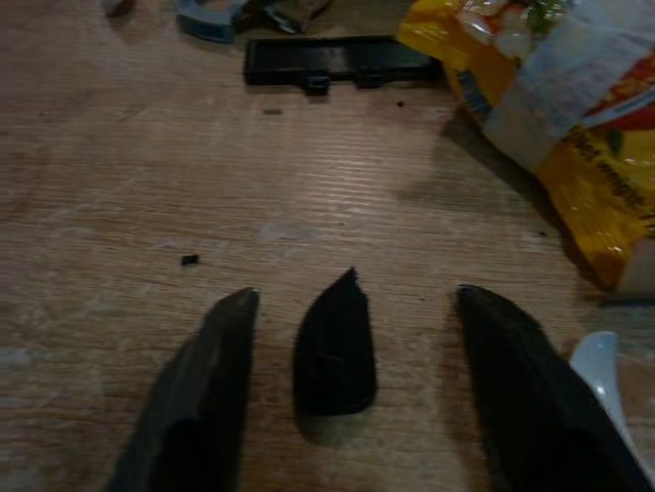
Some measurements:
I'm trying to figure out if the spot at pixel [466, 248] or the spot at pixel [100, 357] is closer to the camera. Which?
the spot at pixel [100, 357]
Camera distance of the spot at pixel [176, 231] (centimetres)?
12.8 cm
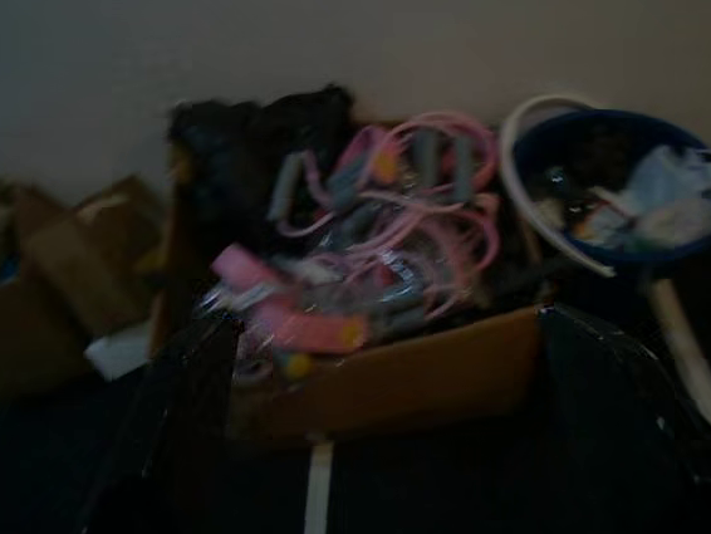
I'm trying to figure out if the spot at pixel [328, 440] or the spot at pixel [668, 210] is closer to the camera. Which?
the spot at pixel [668, 210]
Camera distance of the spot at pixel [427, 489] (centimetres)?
81.1 cm
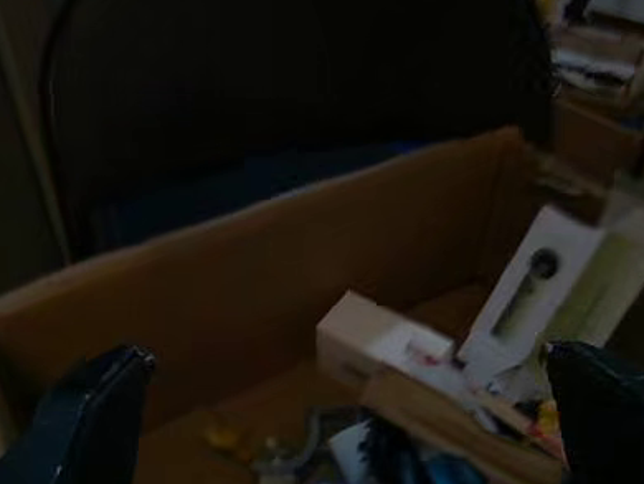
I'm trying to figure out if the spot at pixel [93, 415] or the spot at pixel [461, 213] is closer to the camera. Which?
the spot at pixel [93, 415]
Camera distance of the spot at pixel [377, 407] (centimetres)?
47.6 cm
